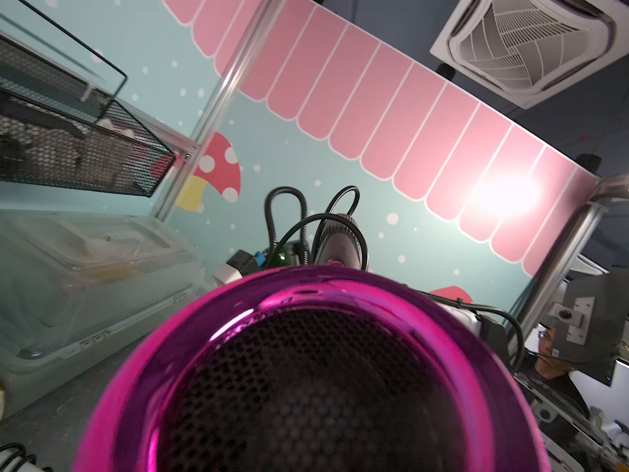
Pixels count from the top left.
Find the distance between the surface at column 98, row 42 and the surface at column 83, row 111. [cm]
~11.1cm.
Which is farther away in this picture, the surface at column 113, row 307 or the surface at column 190, row 235?
The surface at column 190, row 235.
What's the distance to the surface at column 297, row 133 from the camera position (cm)?
~74.1cm.
